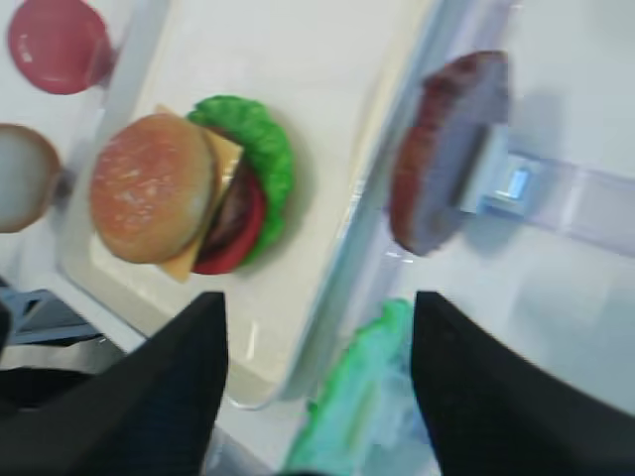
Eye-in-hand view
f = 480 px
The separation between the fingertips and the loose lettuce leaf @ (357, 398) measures 10.7 centimetres.
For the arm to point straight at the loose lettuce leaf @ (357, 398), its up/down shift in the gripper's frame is 8.3 centimetres down.
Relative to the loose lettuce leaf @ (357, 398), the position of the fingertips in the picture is higher.
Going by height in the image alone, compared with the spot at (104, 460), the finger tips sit higher.
